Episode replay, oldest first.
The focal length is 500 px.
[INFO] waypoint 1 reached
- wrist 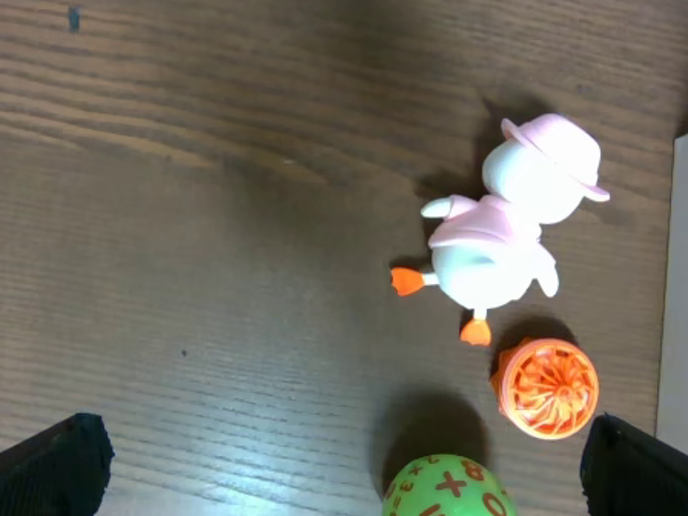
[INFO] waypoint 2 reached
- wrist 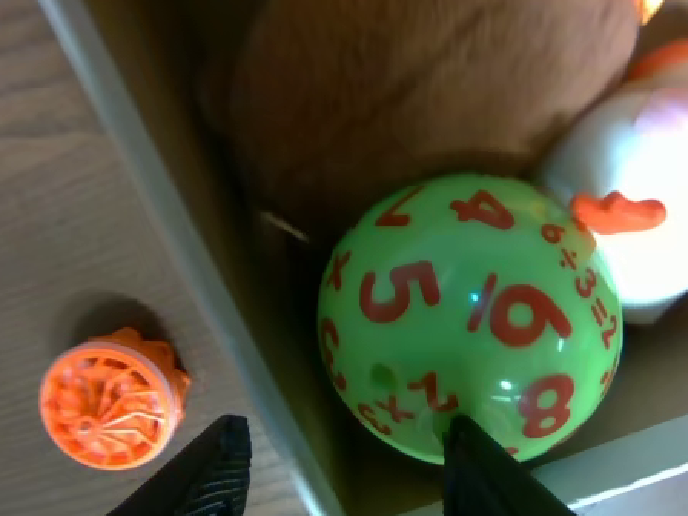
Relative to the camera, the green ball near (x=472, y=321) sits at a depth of 4 in.
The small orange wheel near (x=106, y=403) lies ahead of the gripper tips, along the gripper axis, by 3 in.
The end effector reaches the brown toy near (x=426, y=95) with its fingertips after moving 1 in right, 2 in up and 2 in forward.
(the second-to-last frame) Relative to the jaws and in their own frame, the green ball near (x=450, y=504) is 2 in right, 5 in down and 3 in forward.
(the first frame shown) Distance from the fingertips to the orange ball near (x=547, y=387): 8 in.
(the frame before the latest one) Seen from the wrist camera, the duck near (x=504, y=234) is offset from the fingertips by 3 in right.
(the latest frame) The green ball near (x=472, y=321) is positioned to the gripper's right.
